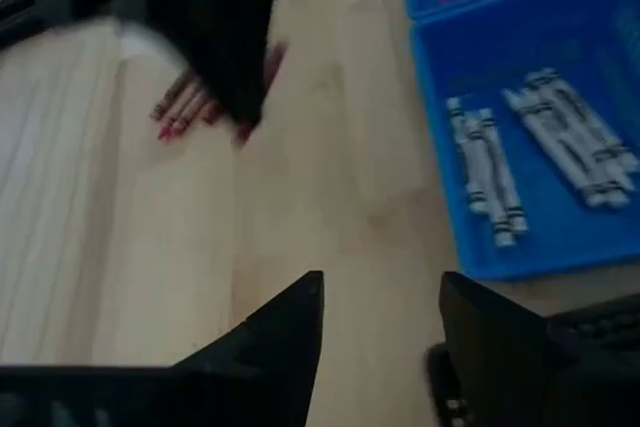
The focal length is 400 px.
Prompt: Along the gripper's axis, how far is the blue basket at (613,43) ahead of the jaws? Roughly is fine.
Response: about 0.13 m

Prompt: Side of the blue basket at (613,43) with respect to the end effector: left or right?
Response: right

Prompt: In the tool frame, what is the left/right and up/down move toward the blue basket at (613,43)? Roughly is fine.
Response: 0.13 m right, 0.07 m up

